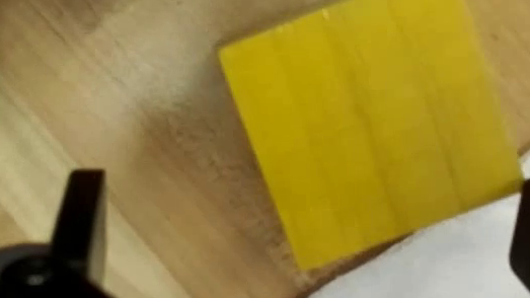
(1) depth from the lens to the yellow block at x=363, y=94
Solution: roughly 153 mm
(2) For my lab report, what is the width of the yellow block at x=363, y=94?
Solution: roughly 49 mm
